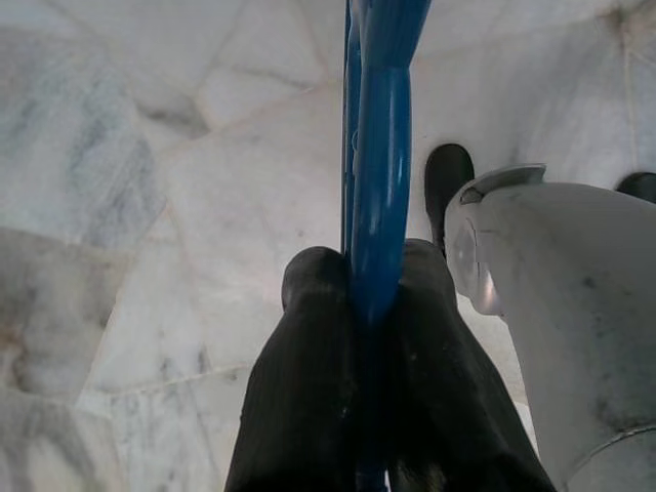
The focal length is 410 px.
Q1. how far away is the spot at pixel column 615, row 440 from the camera in this shot
I need it in m.
A1. 0.115 metres

Q2. What's the length of the vector from the spot at pixel column 405, row 76 to the spot at pixel column 615, row 440, in m?
A2. 0.116 metres

Q3. Which is at less depth: the spot at pixel column 437, row 204 or the spot at pixel column 39, row 264?
A3. The spot at pixel column 437, row 204

Q4. Is the spot at pixel column 417, row 312 nearer to the camera than the spot at pixel column 113, row 203, or the other way round?
A4. The spot at pixel column 417, row 312

